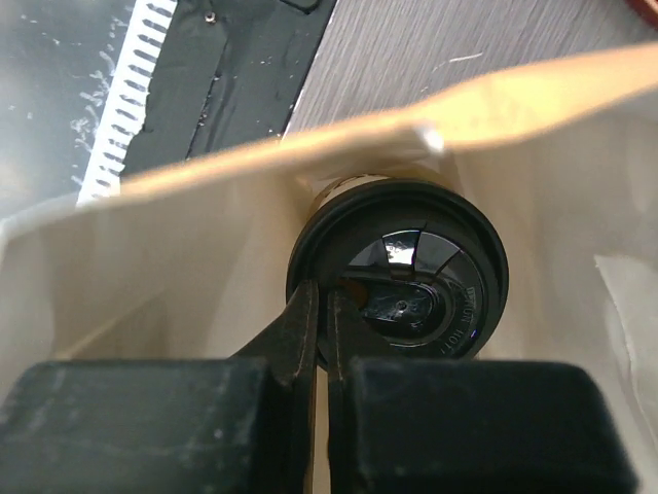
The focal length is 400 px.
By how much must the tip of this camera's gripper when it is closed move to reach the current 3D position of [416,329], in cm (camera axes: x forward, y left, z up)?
(0.2, -3.5, -1.3)

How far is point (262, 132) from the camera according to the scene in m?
0.300

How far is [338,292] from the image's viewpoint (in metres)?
0.131

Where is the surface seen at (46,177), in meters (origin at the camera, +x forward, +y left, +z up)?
(0.305, 0.217, 0.053)

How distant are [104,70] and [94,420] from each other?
1.073 ft

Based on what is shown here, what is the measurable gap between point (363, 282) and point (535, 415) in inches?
4.47

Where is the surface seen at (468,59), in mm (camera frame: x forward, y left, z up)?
(289, -100, 135)

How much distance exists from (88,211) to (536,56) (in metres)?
0.356

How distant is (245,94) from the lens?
0.962 ft

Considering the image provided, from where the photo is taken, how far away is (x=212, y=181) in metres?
0.305

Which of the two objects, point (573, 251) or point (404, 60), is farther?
point (573, 251)

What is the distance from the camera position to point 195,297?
321 millimetres

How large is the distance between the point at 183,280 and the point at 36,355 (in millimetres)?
138

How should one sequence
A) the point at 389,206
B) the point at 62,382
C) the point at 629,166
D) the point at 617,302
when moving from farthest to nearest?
the point at 617,302
the point at 629,166
the point at 389,206
the point at 62,382

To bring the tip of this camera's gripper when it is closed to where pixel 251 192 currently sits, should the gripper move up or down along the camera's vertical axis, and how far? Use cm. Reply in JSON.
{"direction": "up", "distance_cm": 5.8}

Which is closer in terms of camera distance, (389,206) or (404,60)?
(389,206)

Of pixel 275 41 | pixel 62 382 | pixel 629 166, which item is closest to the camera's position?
pixel 62 382

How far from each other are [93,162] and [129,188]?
1.28 inches

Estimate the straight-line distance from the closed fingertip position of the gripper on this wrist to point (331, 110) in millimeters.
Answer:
190

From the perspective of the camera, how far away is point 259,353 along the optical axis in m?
0.083

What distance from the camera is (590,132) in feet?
0.998

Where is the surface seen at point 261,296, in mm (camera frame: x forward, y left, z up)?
(324, 55, -40)

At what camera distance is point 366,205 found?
0.145m

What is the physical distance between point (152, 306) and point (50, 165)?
0.131 metres

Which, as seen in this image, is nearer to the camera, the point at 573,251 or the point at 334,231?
the point at 334,231

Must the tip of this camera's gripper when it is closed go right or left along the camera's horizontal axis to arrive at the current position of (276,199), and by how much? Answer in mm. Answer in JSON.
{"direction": "left", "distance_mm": 38}

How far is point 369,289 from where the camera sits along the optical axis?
0.480 feet
